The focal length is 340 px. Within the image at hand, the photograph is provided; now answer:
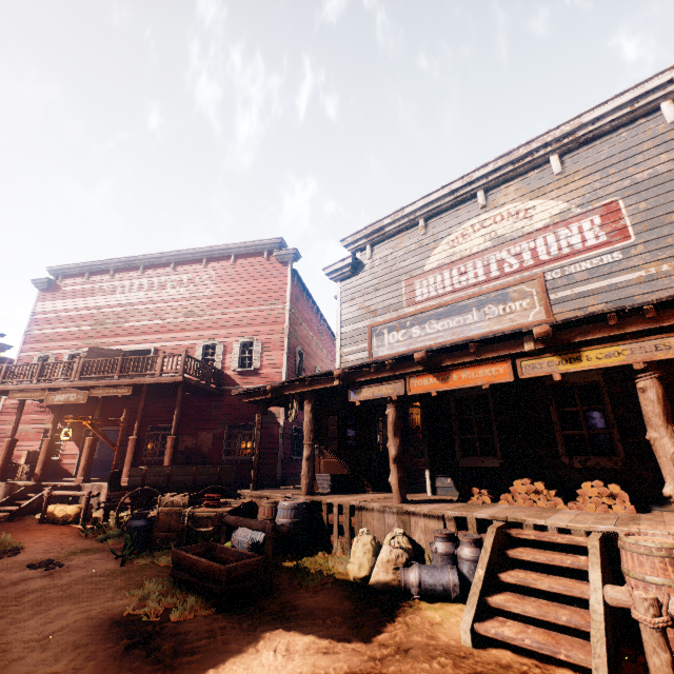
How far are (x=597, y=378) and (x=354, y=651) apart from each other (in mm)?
5962

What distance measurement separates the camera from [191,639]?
3.68 meters

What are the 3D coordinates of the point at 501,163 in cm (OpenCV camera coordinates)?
(409, -430, 837)

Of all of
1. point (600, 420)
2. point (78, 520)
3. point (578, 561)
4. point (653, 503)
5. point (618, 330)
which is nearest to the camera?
point (578, 561)

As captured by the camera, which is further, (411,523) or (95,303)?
(95,303)

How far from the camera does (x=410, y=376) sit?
21.8ft

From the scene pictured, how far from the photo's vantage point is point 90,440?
43.6 ft

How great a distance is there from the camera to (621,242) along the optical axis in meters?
6.59

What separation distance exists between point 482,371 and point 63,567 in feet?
27.2

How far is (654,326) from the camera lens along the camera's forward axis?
4.38m

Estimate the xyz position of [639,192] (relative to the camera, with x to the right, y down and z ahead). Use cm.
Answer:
(593, -284, 660)

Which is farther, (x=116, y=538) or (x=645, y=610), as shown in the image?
(x=116, y=538)

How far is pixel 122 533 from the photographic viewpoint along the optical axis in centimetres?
831

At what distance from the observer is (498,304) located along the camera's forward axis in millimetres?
5859

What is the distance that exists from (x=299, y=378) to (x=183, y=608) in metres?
4.88

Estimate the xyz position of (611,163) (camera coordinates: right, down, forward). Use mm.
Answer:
(5737, -3623, 7047)

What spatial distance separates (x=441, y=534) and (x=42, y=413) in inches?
824

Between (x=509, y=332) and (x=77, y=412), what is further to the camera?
(x=77, y=412)

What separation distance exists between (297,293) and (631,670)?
16938 millimetres

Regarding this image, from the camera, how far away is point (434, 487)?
7762 mm

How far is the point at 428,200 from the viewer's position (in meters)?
9.60

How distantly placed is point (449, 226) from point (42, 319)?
2289 centimetres

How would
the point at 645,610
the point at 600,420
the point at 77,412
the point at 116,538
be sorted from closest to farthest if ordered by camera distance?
the point at 645,610 < the point at 600,420 < the point at 116,538 < the point at 77,412
